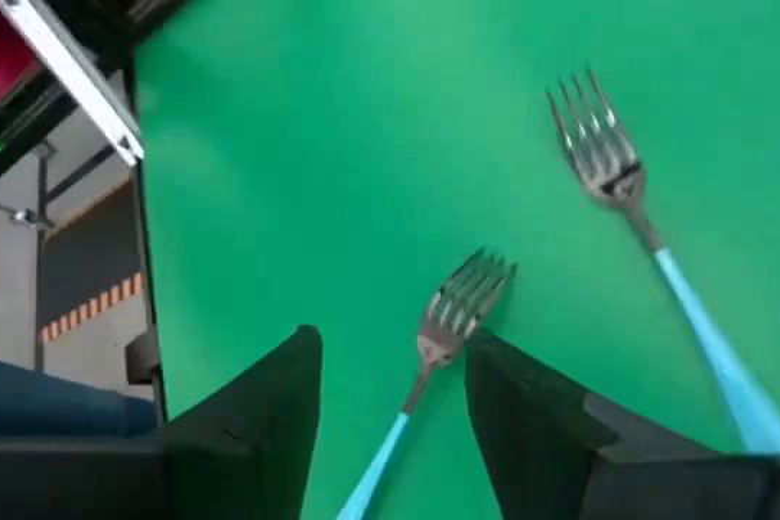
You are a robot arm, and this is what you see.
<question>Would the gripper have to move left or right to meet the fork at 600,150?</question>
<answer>right</answer>
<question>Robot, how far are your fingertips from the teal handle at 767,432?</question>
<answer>13.0 centimeters</answer>
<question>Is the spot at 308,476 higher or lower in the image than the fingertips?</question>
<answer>lower</answer>
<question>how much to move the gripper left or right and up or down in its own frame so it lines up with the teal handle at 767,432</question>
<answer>right 12.0 centimeters, down 4.5 centimeters</answer>
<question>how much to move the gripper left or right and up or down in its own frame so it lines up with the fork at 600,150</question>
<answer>right 9.1 centimeters, up 3.2 centimeters</answer>
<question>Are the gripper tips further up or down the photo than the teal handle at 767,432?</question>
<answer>up</answer>
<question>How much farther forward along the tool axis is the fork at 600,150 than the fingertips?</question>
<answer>9.8 centimeters</answer>
